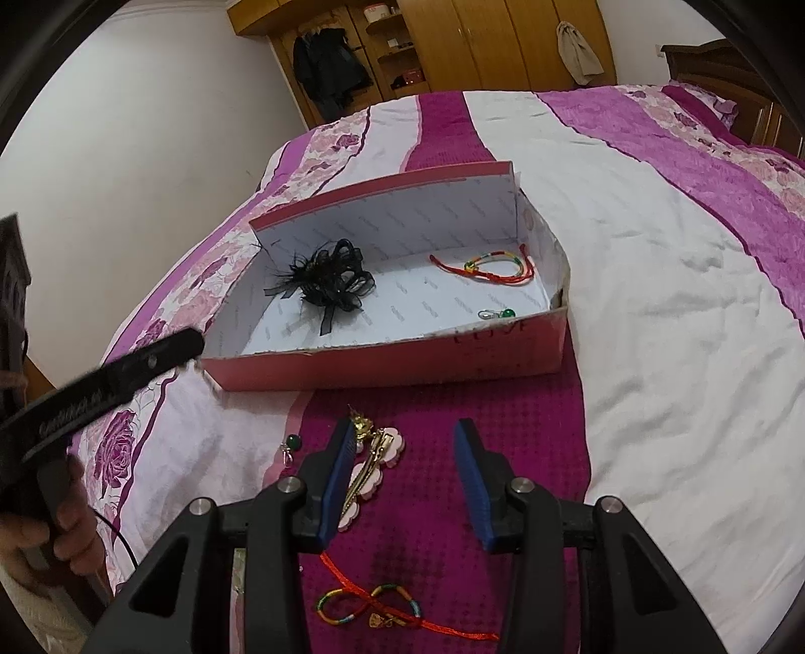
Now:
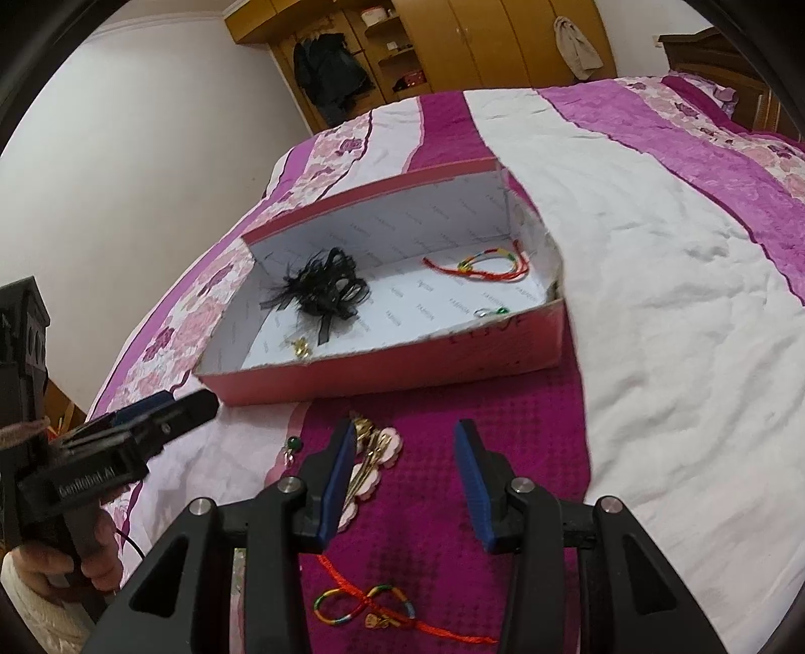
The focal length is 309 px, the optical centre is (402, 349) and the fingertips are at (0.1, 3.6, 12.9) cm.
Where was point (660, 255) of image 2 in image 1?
[658, 264]
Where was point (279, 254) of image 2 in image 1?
[286, 242]
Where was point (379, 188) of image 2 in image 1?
[390, 183]
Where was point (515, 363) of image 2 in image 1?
[517, 366]
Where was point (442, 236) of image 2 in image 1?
[450, 235]
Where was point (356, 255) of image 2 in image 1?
[363, 248]
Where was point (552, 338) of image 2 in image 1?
[554, 344]
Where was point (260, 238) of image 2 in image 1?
[268, 225]
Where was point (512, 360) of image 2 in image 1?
[515, 363]
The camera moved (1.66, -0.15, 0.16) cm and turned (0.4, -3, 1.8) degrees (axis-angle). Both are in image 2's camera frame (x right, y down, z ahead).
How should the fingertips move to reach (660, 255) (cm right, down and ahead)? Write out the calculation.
Same point in image 1: (658, 264)
Lens distortion: too large to triangulate
Estimated depth ~ 17.8 cm
Right of the camera ~ 21.2 cm
Down from the camera ~ -7.7 cm
From the fingertips = (right, down, depth) - fingertips = (21.2, -7.7, 17.8) - (0.1, 3.6, 12.9) = (21.1, -11.3, 4.9) cm
Would closing now pinch that exact spot? no
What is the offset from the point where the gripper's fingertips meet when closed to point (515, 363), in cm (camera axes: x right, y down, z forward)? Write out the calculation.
Same point in image 1: (517, 366)
Lens distortion: too large to triangulate
Estimated depth ~ 16.5 cm
Right of the camera ~ 6.3 cm
Down from the camera ~ 0.8 cm
From the fingertips = (right, down, depth) - fingertips = (6.3, 0.8, 16.5) - (0.1, 3.6, 12.9) = (6.2, -2.8, 3.6) cm
Would closing now pinch that exact spot? no
